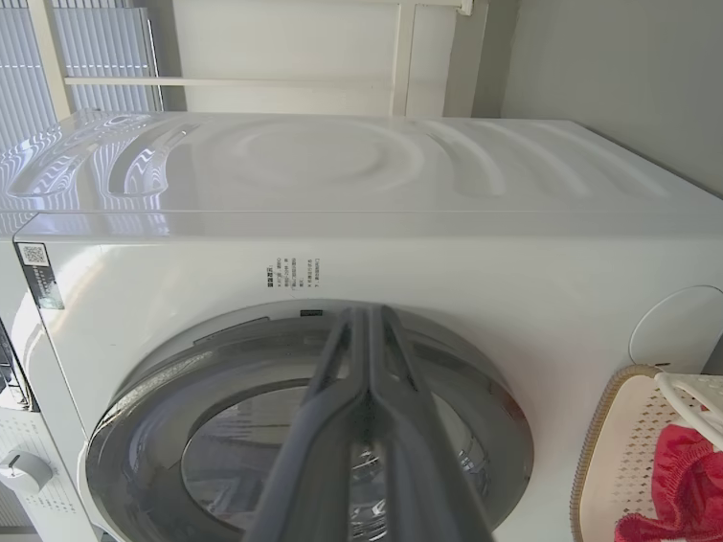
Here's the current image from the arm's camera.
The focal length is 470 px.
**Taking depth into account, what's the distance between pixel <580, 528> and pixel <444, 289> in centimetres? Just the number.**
36.3

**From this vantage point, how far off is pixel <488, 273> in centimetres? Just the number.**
40.1

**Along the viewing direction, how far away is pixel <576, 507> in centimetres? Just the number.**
55.8

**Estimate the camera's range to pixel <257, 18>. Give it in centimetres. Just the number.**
97.4

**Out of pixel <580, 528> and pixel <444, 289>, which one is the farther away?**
pixel <580, 528>

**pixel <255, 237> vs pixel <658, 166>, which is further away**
pixel <658, 166>

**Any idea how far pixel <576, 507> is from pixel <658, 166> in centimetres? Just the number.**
41.8

